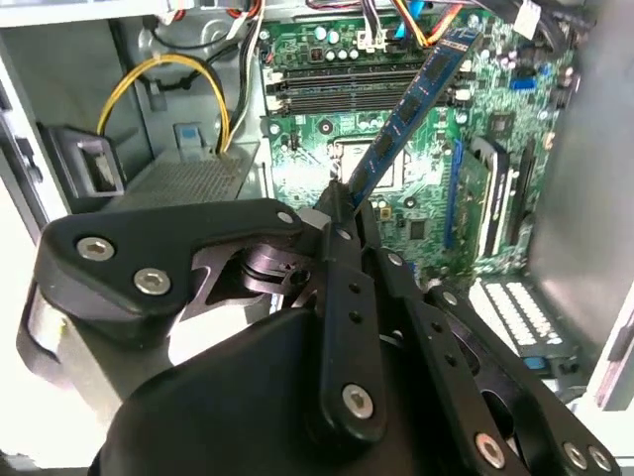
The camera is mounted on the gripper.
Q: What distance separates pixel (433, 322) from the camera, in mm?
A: 98 millimetres.
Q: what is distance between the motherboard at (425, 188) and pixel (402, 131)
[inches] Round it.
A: 9 inches.
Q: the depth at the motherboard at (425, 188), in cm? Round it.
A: 36 centimetres.
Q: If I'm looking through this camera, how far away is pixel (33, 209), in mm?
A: 200 millimetres.
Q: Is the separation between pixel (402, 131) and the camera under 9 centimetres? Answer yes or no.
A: No.
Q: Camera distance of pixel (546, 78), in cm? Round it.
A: 31 centimetres.
